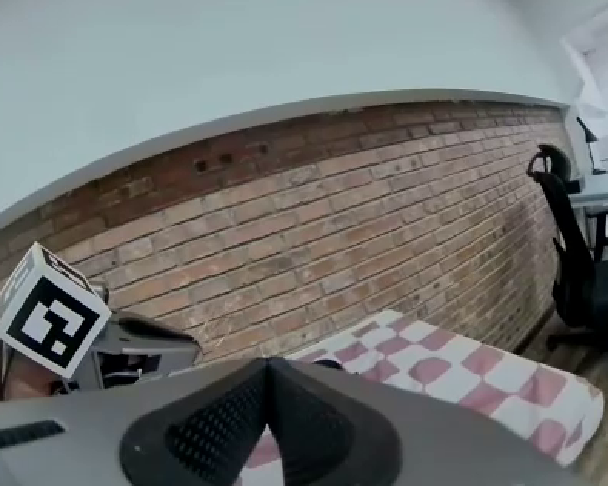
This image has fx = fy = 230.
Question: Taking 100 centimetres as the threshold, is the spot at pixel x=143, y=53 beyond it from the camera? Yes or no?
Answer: No.

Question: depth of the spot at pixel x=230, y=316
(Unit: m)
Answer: About 0.632 metres.

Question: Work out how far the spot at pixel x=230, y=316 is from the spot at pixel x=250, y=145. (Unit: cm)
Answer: About 51.4 centimetres.

